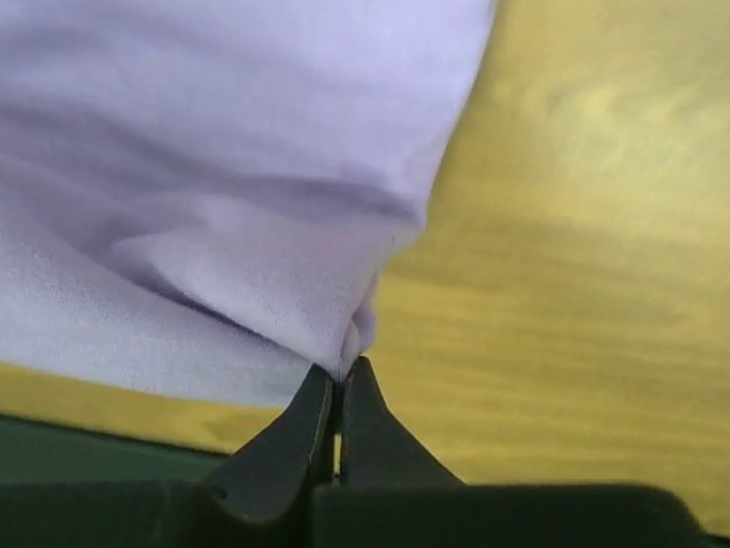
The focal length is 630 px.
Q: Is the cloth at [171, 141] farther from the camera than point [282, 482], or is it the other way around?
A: cloth at [171, 141]
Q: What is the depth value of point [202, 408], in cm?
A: 29.2
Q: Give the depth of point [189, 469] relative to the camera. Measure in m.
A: 0.311
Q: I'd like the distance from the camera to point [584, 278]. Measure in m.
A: 0.237
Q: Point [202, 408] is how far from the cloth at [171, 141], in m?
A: 0.131
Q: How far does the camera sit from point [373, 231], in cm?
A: 21.2
